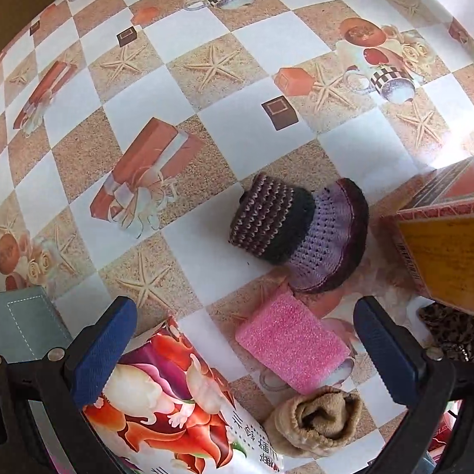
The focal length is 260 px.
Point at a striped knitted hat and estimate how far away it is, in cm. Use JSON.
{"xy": [270, 223], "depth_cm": 12.5}
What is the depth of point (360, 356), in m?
0.169
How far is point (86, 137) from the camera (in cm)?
18.4
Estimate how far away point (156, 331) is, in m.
0.137
